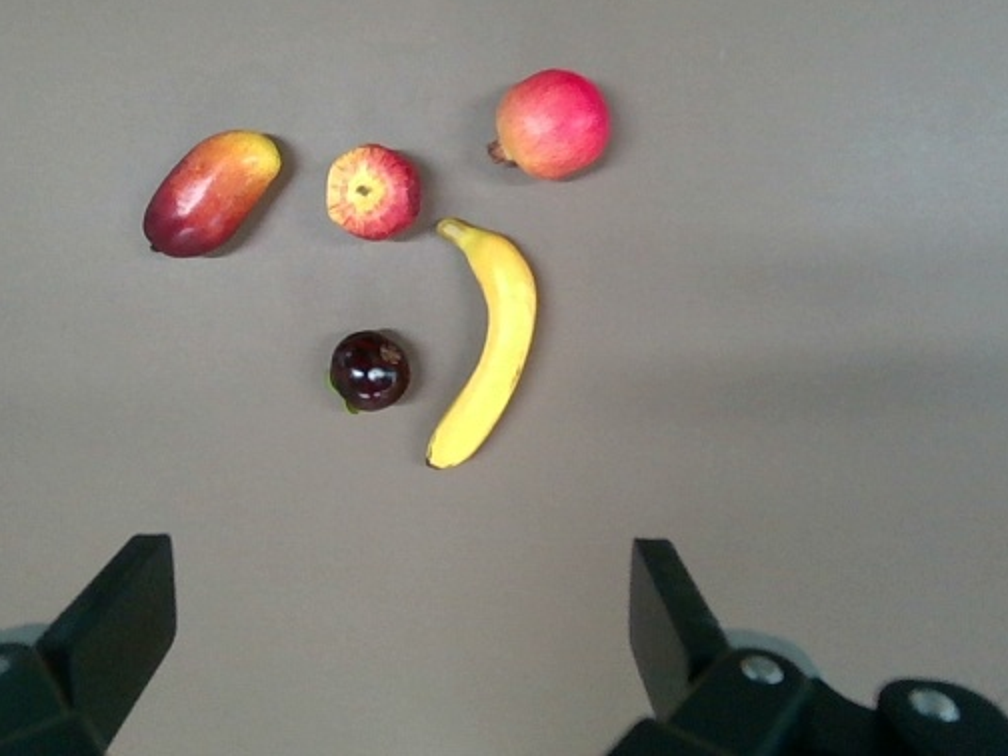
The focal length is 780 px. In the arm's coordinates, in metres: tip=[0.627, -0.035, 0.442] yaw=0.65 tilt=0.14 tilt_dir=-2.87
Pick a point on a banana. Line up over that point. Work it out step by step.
Banana: pixel (495, 343)
Going straight down, the gripper lands at: (511, 349)
Gap right in the image: about -0.011 m
Gap up in the image: about 0.005 m
Image right, in the arm's axes = (cos(yaw), sin(yaw)) = (cos(0.65), sin(0.65)) = (0.796, 0.605)
Image up, in the arm's axes = (-sin(yaw), cos(yaw)) = (-0.605, 0.796)
Move = gap right * image right + gap up * image up = -0.011 * (0.796, 0.605) + 0.005 * (-0.605, 0.796) = (-0.012, -0.003) m
New position = tip + move = (0.627, -0.035) + (-0.012, -0.003) = (0.615, -0.038) m
Length of the move = sqrt((-0.012)^2 + (-0.003)^2) = 0.012 m
Lined up already (within 0.02 m)? 0.012 < 0.02, so yes
